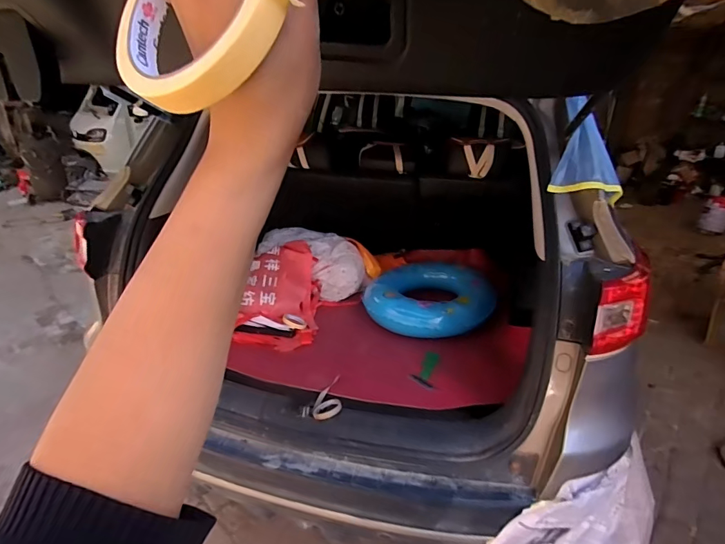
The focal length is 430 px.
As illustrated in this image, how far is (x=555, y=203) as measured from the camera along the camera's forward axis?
3.233ft

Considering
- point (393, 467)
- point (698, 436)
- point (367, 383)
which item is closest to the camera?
point (393, 467)

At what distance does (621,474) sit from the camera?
40.61 inches

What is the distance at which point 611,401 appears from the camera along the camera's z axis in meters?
0.943

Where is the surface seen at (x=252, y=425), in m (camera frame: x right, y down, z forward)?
(-0.289, 0.402, 1.116)

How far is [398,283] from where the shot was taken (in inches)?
63.87

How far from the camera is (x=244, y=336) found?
1.449 meters

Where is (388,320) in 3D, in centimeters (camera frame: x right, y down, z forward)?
(9.2, 17.1, 149.3)

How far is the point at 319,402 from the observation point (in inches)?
46.53

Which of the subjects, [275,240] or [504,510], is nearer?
[504,510]

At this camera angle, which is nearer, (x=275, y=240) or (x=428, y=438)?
(x=428, y=438)

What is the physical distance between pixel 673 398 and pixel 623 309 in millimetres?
1695

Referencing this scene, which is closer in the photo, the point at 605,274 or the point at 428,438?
the point at 605,274

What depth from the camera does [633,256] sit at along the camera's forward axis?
2.929ft

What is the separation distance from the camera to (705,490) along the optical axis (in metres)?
1.672

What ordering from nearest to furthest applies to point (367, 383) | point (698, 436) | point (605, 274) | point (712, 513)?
1. point (605, 274)
2. point (367, 383)
3. point (712, 513)
4. point (698, 436)

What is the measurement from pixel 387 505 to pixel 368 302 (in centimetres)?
70.2

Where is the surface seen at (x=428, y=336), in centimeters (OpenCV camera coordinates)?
(22.5, 21.8, 144.4)

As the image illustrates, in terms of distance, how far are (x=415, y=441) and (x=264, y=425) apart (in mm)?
395

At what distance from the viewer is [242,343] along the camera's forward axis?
56.11 inches

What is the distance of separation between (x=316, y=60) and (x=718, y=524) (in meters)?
2.167

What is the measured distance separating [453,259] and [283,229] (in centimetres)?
74.3

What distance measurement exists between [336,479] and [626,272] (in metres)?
0.802
